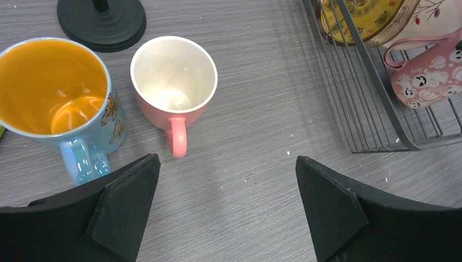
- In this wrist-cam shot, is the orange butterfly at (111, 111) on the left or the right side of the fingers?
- left
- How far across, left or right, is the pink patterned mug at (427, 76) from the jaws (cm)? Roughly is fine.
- right by 31 cm
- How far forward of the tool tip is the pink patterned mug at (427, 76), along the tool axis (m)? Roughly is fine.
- 0.22 m
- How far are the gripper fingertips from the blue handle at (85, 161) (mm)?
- 118 mm
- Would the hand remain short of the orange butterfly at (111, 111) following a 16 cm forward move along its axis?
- no
